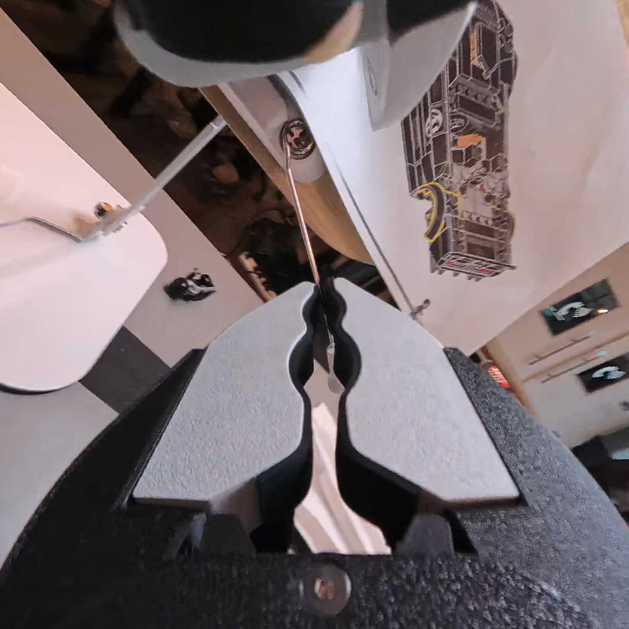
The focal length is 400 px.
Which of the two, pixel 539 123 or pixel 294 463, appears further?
pixel 539 123

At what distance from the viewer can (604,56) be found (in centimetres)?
13.8

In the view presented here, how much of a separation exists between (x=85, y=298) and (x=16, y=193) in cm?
6.5

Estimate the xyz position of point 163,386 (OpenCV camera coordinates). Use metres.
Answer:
(-0.032, 0.015, 0.086)

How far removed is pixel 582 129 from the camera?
0.15 m

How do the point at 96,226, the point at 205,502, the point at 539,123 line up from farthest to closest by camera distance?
the point at 96,226
the point at 539,123
the point at 205,502

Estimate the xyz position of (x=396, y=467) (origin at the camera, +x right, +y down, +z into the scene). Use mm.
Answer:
(14, 26, 68)

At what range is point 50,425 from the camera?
17.9 cm

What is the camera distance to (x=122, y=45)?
2030mm

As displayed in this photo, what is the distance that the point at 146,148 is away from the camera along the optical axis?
5.679 ft

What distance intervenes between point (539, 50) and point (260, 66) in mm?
118

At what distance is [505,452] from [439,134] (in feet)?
0.36

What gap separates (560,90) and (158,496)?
176 mm

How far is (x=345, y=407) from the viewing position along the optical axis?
0.08 metres

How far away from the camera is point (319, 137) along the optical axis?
0.398 ft

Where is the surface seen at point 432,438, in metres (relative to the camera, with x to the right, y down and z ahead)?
(0.022, 0.023, 0.073)

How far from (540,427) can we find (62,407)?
196 mm

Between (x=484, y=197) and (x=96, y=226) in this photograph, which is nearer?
(x=484, y=197)

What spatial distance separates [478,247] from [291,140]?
87 mm

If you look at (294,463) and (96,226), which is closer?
(294,463)

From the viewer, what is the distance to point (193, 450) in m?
0.07

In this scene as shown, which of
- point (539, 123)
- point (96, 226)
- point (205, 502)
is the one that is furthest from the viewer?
point (96, 226)

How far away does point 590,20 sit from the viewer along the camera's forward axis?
13.2cm
